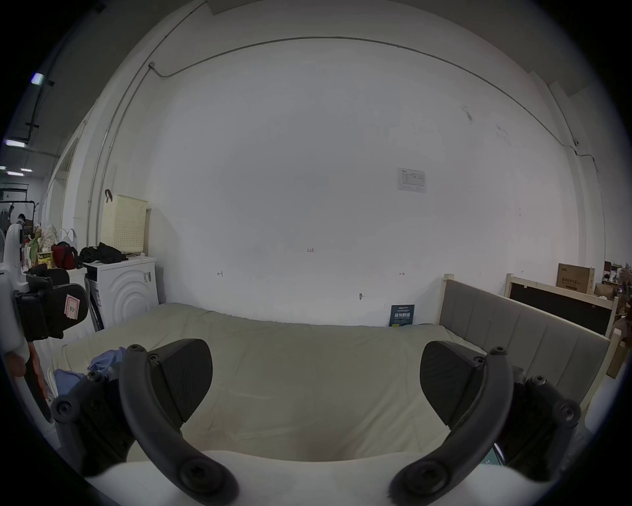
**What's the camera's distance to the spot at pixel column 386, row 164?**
The depth is 1116 mm.

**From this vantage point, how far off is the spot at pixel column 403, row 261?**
Close to 1145 mm.

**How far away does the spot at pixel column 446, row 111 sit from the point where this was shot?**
It's about 1030 mm away.

